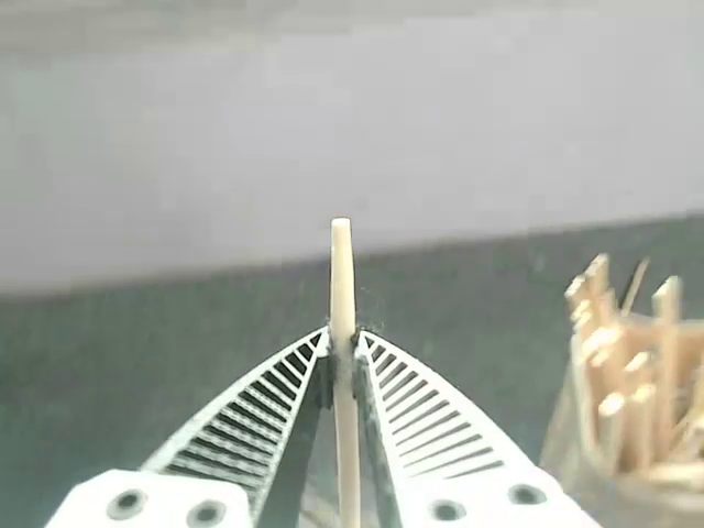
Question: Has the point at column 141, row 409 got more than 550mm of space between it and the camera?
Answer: No.

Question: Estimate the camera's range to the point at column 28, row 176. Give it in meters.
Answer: Approximately 0.412m.

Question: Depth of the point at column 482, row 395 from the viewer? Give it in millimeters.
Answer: The depth is 383mm.

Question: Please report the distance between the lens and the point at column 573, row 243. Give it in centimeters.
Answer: It's about 48.7cm away.

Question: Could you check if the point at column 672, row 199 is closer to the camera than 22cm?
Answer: No.

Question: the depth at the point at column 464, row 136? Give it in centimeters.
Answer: 41.1cm or so.

